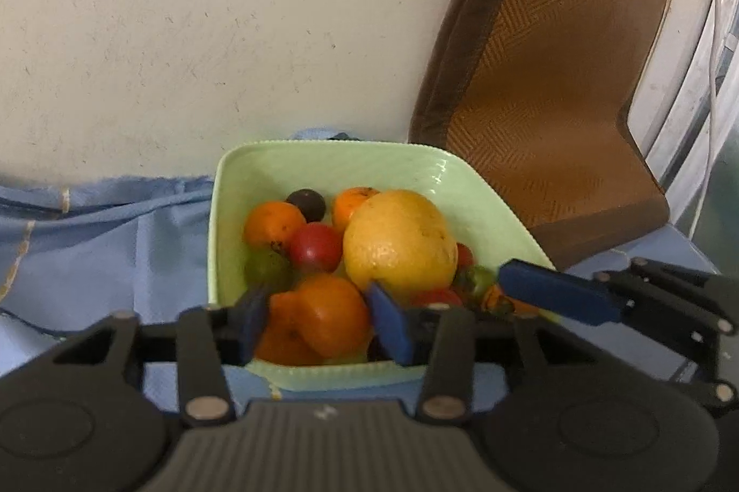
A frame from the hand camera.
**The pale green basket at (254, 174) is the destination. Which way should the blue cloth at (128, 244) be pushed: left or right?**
right

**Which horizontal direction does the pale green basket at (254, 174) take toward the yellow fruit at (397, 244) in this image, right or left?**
right

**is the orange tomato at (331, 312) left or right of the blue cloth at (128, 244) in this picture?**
right

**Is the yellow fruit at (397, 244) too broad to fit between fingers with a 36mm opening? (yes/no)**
yes

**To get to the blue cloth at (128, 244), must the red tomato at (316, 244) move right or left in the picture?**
left

